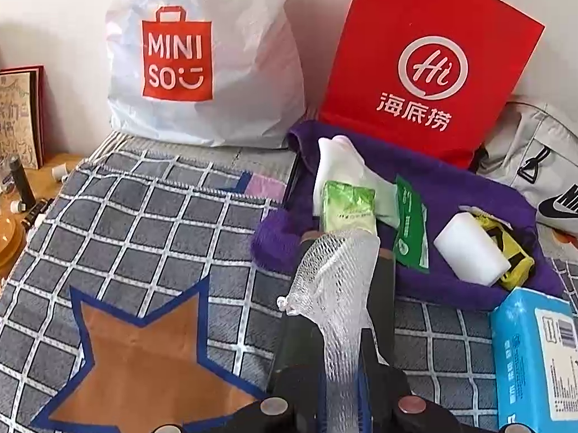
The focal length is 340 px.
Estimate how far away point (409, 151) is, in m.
0.445
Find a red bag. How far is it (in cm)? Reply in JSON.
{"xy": [433, 56], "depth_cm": 34.8}
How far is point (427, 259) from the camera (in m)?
0.373
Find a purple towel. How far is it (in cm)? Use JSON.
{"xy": [445, 187], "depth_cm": 46.2}
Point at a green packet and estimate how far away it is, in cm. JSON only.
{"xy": [349, 207], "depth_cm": 33.3}
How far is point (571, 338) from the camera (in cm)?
28.8
